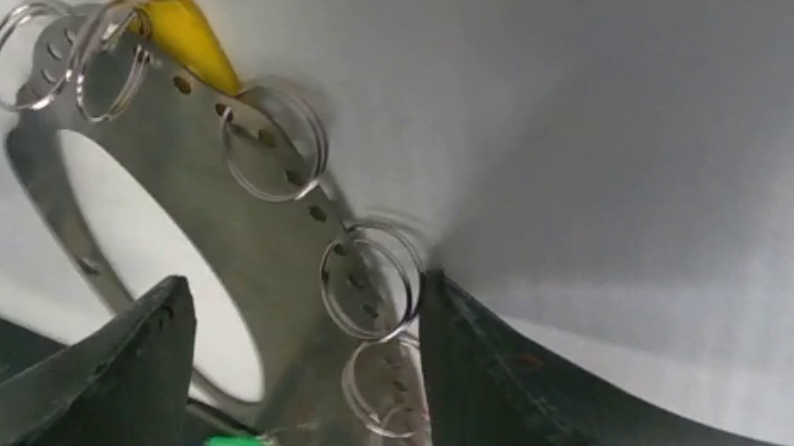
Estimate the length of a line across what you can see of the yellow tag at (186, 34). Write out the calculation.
Real size: about 2.1 cm
Edge pixels: (154, 2), (239, 87)
Size in the image = sqrt((239 - 154)^2 + (87 - 2)^2) = 120 px
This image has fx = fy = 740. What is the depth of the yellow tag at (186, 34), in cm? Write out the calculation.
Distance = focal length * real size / size in the image = 740 * 2.1 / 120 = 12.9 cm
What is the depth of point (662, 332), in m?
0.13
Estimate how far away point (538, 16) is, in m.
0.10
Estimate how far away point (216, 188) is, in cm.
15.9
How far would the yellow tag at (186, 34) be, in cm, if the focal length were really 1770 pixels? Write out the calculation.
Distance = focal length * real size / size in the image = 1770 * 2.1 / 120 = 31.0 cm
